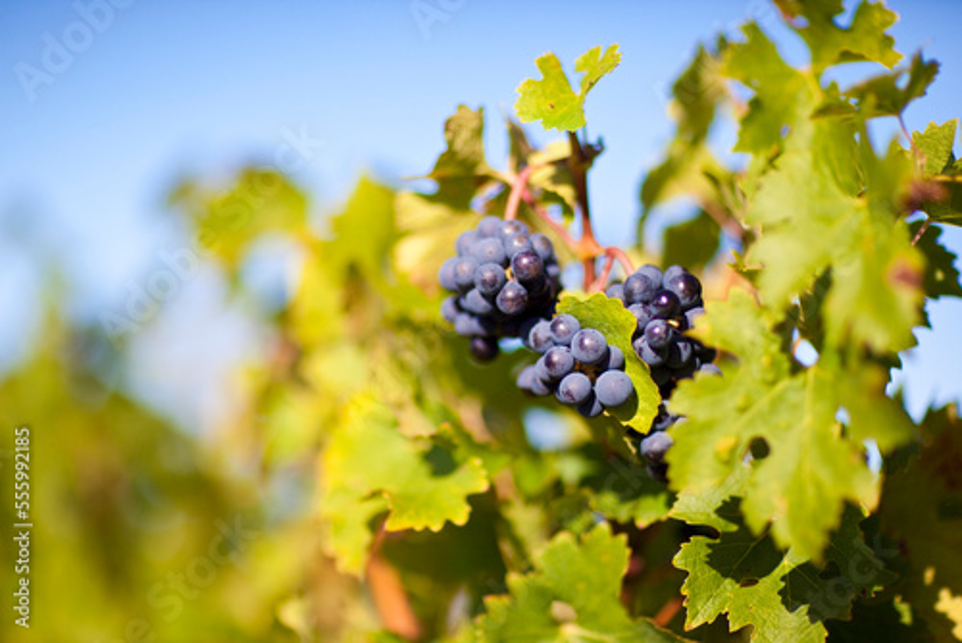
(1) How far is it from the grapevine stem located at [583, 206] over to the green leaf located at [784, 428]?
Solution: 137 mm
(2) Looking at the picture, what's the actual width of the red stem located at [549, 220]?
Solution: 3 mm
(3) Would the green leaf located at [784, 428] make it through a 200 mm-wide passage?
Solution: Yes
